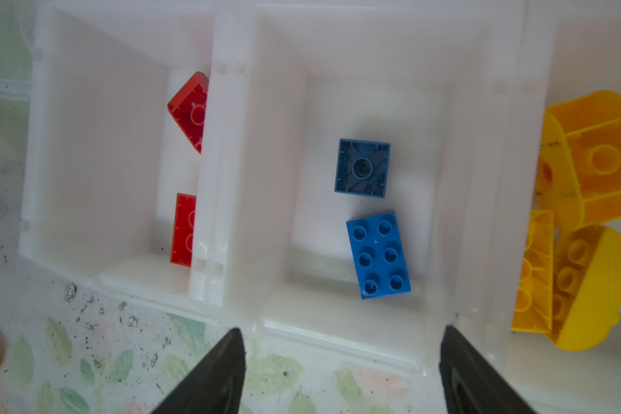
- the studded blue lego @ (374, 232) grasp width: 0.03 m
